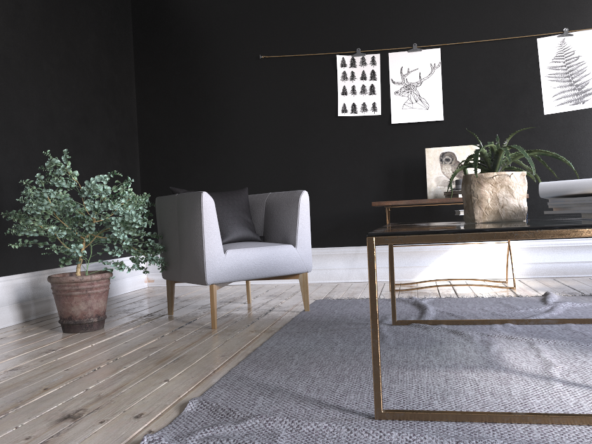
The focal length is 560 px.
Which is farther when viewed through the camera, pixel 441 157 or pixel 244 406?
pixel 441 157

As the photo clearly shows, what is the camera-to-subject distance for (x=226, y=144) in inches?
214

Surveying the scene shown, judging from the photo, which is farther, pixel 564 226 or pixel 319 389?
pixel 319 389

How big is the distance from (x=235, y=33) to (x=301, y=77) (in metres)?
0.79

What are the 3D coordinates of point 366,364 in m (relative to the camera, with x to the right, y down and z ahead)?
(0.29, 0.58, 2.31)

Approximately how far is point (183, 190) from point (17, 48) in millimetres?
1595

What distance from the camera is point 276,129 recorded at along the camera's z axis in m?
5.34

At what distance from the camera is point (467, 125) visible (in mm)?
4991

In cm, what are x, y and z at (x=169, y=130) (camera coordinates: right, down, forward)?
(-125, -90, 557)

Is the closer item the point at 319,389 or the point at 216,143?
the point at 319,389

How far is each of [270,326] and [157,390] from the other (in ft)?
4.05

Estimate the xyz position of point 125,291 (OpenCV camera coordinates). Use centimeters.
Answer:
(-157, 64, 516)

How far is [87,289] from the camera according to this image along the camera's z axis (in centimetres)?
330

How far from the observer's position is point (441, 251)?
5035mm

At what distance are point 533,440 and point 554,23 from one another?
14.3 ft

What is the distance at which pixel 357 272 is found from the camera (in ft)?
17.0

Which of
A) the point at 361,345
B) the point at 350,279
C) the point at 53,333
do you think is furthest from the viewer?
the point at 350,279

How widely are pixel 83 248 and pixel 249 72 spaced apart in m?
2.62

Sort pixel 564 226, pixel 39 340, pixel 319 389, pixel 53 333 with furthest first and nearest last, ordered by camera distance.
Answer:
pixel 53 333, pixel 39 340, pixel 319 389, pixel 564 226

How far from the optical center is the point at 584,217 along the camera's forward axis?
1.98m

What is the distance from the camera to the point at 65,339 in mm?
3152

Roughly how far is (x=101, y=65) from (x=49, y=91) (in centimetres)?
87

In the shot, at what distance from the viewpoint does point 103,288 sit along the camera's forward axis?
3.39m
